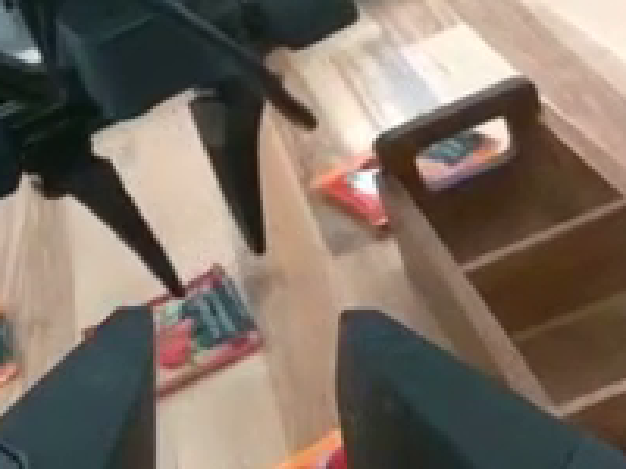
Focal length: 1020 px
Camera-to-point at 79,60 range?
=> 33.7 centimeters.
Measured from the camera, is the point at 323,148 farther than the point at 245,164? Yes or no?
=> Yes.
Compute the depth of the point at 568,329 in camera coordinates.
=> 38.5 centimeters.
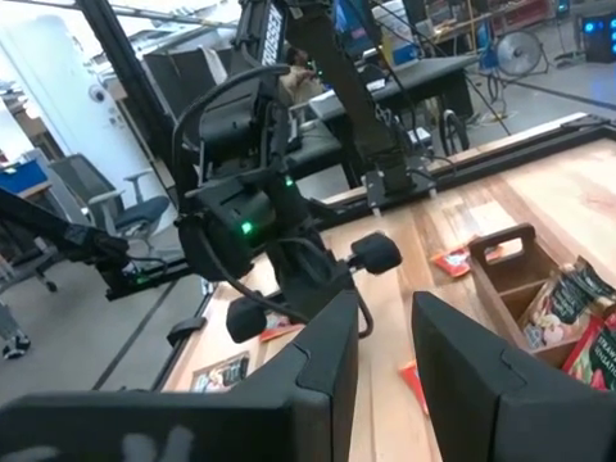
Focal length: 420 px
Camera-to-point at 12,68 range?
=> 372.6 centimeters.
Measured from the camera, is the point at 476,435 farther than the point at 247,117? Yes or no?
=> No.
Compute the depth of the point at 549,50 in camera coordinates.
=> 448.1 centimeters.
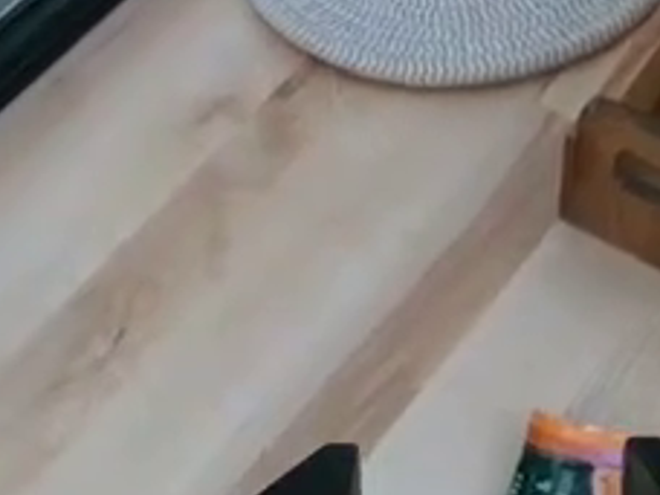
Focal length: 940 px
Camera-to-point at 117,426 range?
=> 32.6 centimeters.
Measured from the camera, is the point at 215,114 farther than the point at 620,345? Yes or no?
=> Yes.
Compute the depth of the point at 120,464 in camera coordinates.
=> 31.8 centimeters.
